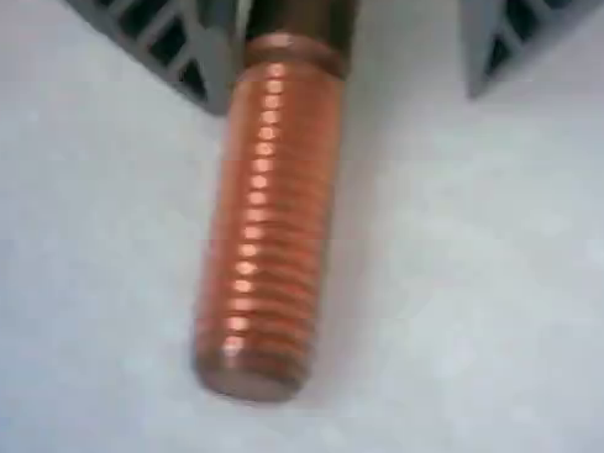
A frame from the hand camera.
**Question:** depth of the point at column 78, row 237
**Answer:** 12.1 cm

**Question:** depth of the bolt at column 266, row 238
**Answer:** 9.7 cm

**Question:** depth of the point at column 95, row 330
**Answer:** 13.6 cm

